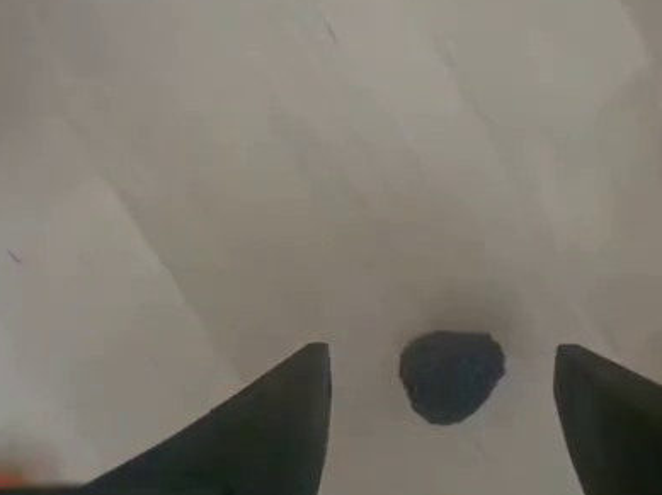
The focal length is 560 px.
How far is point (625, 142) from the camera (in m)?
0.147
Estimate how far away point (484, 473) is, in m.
0.156
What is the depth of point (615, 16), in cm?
14.4
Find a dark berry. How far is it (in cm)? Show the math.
Pixel: (453, 376)
Edge pixels: (400, 378), (501, 378)
Apparent span = 501 − 400 = 101 px
Actual span ≈ 2.6 cm
Depth = focal length × actual span ÷ apparent span = 560 × 2.6 ÷ 101 = 14.4 cm
